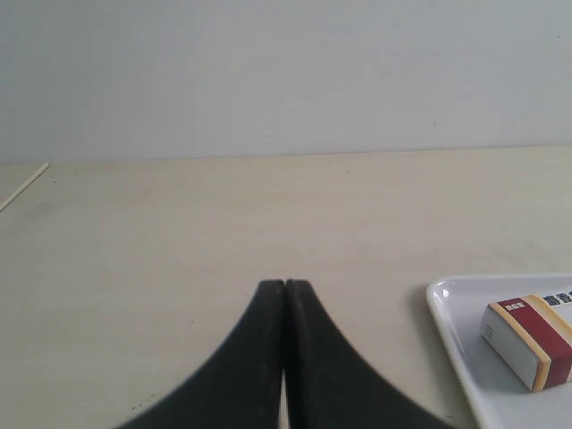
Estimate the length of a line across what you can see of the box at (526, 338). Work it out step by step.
True span ≈ 6.1 cm
Endpoints: (526, 296), (526, 385)
Span in the image = 385 - 296 = 89 px
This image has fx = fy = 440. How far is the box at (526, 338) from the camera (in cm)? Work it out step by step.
Distance = focal length · true span / span in the image = 440 · 6.1 / 89 = 30.2 cm
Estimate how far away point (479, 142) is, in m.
0.677
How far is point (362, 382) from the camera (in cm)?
7.1
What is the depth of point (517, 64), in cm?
61.8
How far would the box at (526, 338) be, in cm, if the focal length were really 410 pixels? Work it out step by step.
Distance = focal length · true span / span in the image = 410 · 6.1 / 89 = 28.1 cm
